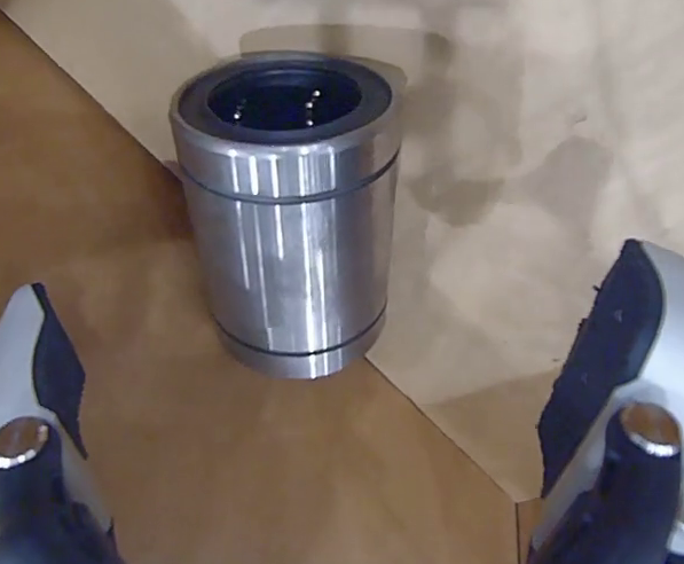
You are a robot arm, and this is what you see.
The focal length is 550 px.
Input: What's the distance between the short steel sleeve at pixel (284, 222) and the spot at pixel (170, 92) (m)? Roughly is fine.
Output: roughly 0.07 metres
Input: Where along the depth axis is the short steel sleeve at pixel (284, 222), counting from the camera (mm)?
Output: 117 millimetres.
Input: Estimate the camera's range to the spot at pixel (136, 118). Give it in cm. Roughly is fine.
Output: 16 centimetres.
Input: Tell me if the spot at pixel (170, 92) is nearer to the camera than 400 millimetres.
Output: Yes.
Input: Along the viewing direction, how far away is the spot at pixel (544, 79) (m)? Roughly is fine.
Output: Somewhere near 0.13 metres.
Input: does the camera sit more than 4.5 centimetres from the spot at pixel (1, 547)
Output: Yes.
